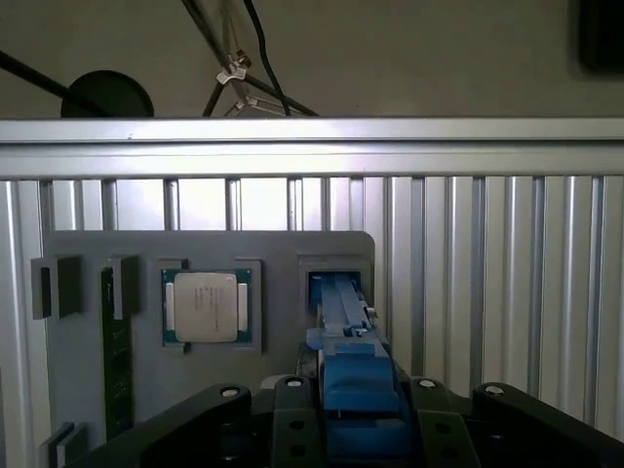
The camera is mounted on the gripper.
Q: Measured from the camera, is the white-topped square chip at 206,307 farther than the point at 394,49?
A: No.
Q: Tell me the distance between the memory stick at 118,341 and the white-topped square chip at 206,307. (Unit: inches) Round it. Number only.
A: 2
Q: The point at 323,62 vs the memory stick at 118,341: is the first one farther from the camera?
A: Yes.
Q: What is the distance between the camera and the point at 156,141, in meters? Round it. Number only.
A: 0.25
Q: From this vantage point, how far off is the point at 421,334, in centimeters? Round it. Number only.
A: 25
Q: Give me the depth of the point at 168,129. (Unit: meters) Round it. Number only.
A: 0.25
